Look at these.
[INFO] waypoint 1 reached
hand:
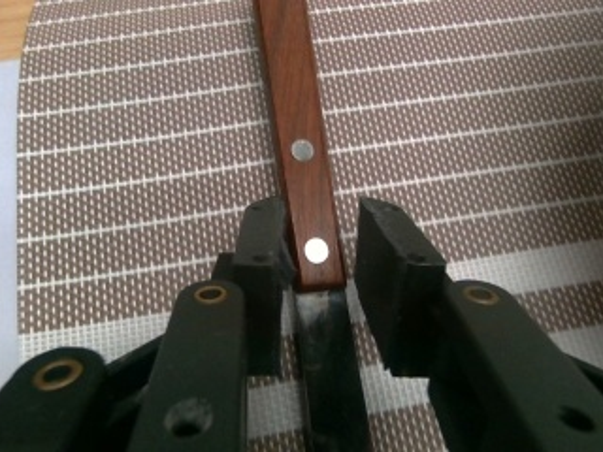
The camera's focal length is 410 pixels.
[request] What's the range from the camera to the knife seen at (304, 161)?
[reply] Approximately 98 mm
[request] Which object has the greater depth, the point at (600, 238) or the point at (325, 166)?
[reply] The point at (600, 238)
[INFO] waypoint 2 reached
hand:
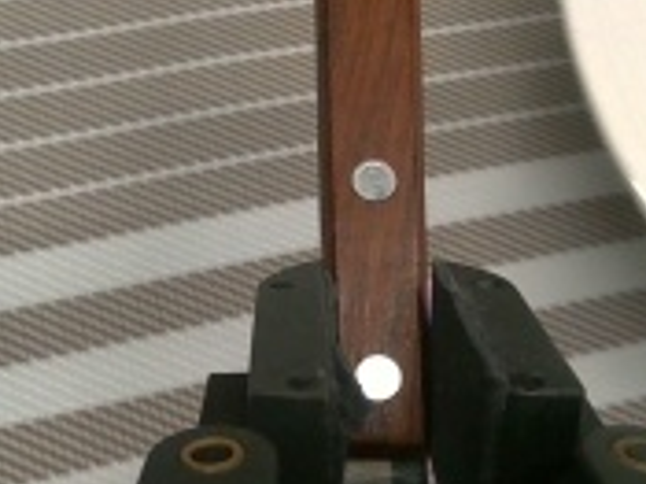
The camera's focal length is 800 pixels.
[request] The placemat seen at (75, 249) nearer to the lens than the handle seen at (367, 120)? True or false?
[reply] False
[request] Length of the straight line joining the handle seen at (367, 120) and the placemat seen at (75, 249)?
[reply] Approximately 83 mm
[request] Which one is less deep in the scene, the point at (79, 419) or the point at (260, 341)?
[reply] The point at (260, 341)
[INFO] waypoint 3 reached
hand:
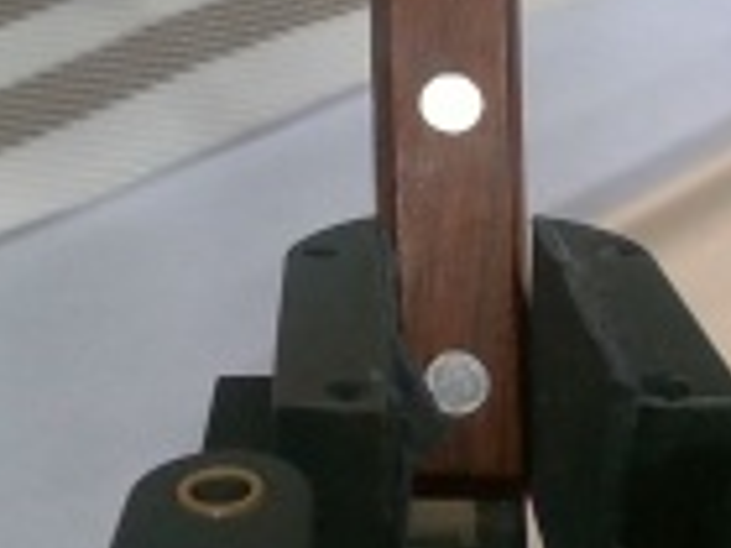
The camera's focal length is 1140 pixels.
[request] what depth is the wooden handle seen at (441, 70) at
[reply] Approximately 99 mm
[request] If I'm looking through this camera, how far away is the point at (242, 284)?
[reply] Approximately 176 mm
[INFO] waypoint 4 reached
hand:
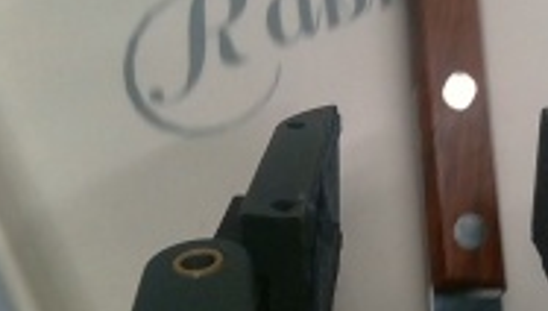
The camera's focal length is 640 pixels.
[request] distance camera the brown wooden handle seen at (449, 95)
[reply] Approximately 124 mm
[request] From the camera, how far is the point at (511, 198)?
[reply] Approximately 124 mm
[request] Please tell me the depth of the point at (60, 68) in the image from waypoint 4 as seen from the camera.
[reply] Approximately 125 mm
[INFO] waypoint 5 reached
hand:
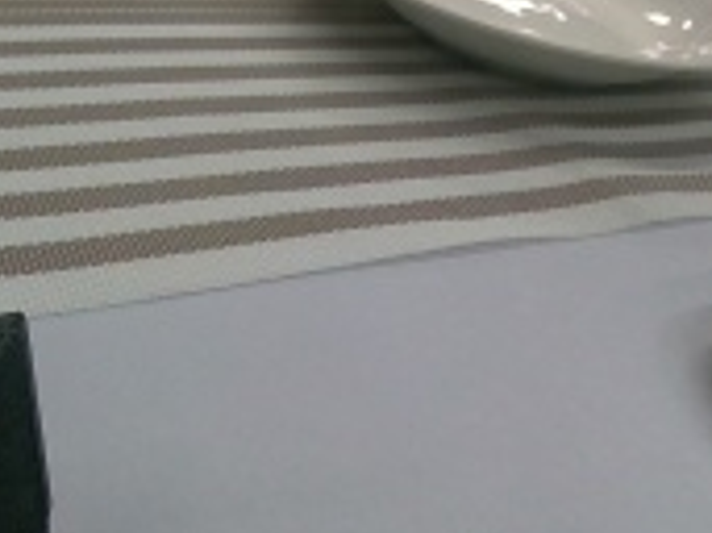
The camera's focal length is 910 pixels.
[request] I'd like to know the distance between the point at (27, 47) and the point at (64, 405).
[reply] Approximately 162 mm
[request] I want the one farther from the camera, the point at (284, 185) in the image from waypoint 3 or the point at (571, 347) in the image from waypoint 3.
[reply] The point at (284, 185) in the image from waypoint 3
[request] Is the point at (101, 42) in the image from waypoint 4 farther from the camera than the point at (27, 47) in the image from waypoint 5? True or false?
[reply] False
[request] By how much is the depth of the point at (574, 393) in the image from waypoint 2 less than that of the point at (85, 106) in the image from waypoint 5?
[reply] 199 mm
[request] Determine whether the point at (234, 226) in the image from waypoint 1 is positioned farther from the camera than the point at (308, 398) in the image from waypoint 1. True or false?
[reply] True
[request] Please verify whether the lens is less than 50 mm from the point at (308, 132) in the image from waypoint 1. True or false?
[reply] False
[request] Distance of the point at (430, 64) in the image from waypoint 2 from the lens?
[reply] Approximately 191 mm
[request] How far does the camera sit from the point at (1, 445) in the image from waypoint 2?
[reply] Approximately 143 mm
